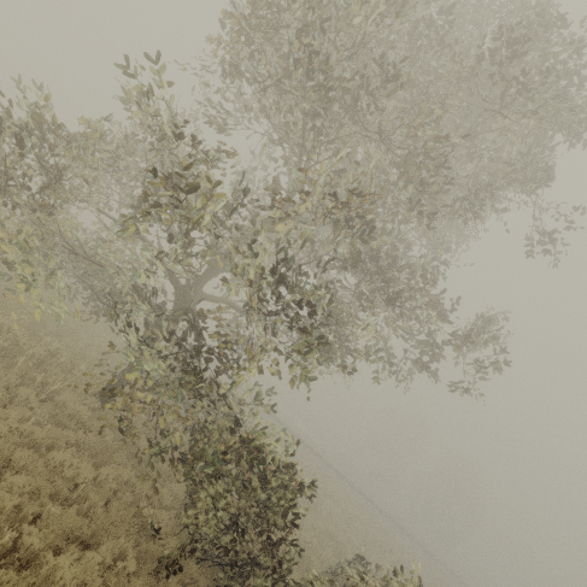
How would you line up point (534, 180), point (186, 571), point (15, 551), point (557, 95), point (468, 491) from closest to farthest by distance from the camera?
point (15, 551) < point (557, 95) < point (186, 571) < point (534, 180) < point (468, 491)

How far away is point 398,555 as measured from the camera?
28864 millimetres

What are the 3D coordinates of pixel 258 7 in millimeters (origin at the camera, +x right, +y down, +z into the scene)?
(-509, -4443, 6168)

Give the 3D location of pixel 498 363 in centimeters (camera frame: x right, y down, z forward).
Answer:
(658, 224, 1176)

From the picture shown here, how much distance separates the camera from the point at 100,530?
298 inches

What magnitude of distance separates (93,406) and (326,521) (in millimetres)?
15201

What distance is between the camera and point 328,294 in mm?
7895

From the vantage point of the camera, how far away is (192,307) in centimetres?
1123

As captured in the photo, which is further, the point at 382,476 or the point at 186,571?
the point at 382,476

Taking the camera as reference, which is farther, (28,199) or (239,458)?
(28,199)

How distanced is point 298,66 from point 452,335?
26.3 feet

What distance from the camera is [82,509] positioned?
26.3 ft

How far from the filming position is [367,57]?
9228 millimetres

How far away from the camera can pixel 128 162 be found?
12.7 m

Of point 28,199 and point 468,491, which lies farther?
point 468,491

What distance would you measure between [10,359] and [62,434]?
3.12m

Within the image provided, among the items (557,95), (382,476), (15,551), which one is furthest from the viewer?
(382,476)

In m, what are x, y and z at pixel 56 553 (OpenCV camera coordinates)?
(-4.01, 4.45, 6.85)

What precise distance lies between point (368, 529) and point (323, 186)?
2995 centimetres
